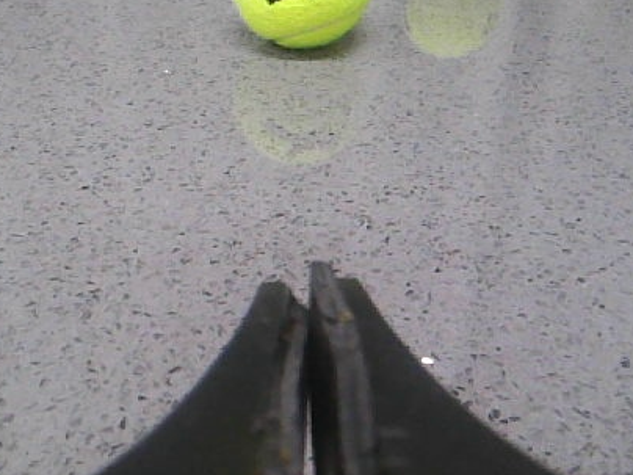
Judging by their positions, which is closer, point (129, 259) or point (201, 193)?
point (129, 259)

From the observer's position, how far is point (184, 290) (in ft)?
0.72

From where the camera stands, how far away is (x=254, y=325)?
0.11 m

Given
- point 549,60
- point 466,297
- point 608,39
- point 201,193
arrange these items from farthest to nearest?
1. point 608,39
2. point 549,60
3. point 201,193
4. point 466,297

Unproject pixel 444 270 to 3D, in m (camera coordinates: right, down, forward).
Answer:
(0.038, 0.010, 0.230)

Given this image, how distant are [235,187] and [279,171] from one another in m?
0.02

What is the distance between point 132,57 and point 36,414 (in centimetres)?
21.6

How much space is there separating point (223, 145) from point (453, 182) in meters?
0.09

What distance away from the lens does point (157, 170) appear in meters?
0.27

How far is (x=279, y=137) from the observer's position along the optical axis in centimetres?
29.5

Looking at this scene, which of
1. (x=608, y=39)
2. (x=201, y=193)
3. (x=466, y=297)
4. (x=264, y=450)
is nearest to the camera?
(x=264, y=450)

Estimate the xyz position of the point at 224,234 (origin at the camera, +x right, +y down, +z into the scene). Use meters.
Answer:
(-0.029, -0.001, 0.242)

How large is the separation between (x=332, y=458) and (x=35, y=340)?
0.13 m

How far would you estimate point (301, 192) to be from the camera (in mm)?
263

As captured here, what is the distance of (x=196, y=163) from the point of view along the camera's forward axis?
0.908 feet

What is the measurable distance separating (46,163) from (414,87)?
0.16 m

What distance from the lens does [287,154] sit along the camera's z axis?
28.5cm

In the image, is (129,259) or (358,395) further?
(129,259)

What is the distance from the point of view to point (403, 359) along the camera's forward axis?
0.10m

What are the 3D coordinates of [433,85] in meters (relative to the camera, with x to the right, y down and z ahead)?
(0.052, -0.068, 0.338)

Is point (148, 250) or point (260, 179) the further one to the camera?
point (260, 179)

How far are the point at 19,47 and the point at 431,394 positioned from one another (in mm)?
335

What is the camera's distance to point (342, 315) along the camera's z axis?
0.11m
